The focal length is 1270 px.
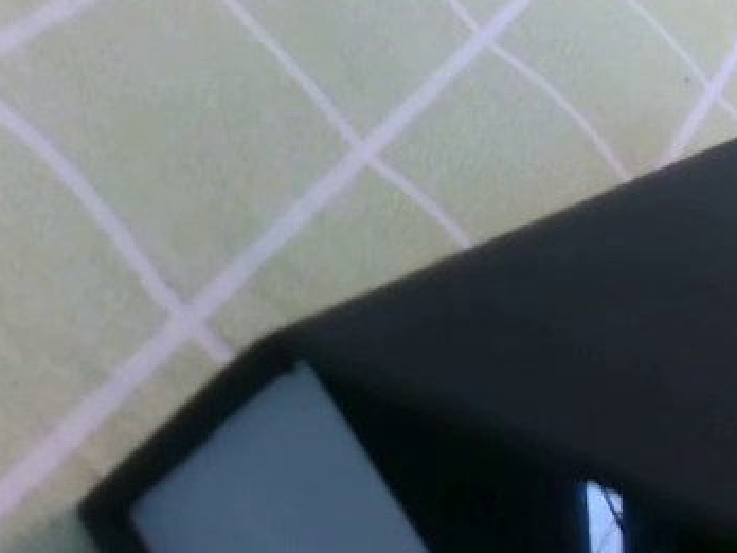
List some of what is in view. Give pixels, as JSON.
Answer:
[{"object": "case", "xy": [640, 473]}]

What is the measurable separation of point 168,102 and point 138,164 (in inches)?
0.49

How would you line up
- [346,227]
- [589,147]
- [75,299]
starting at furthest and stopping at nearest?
1. [589,147]
2. [346,227]
3. [75,299]

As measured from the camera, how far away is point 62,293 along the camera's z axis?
136 mm

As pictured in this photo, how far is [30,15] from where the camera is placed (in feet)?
0.510

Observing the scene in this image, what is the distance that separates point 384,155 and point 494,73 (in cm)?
3.8

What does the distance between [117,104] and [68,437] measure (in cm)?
4.7

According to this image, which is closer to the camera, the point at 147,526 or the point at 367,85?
the point at 147,526

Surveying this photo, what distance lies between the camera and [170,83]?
0.164 metres

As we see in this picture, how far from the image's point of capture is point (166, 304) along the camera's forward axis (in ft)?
0.472

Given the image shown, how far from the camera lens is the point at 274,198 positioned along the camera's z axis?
6.46 inches

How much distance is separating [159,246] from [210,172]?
16 mm

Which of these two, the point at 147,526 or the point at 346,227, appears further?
the point at 346,227

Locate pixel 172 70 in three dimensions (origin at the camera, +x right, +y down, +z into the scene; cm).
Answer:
(-2.5, -2.7, 16.5)

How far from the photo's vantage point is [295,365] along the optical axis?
102mm

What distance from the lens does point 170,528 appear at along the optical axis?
0.380ft

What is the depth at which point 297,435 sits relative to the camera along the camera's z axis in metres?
0.102

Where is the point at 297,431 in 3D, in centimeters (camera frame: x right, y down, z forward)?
(-0.6, 1.2, 10.2)
